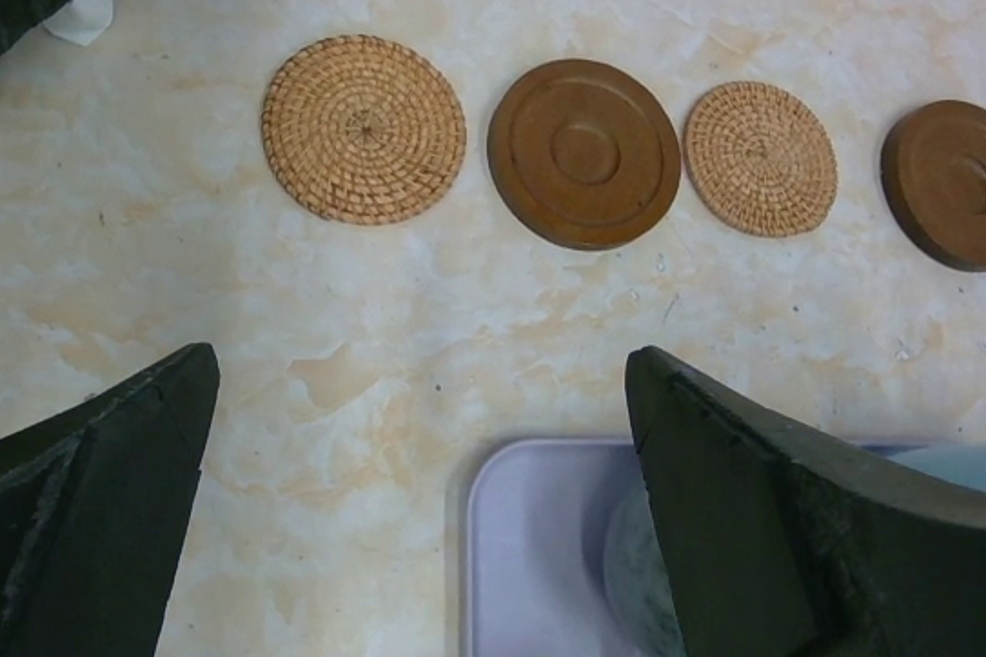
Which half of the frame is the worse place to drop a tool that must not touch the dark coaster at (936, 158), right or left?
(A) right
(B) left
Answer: A
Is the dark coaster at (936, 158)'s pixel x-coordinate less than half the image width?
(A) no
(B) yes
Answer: A
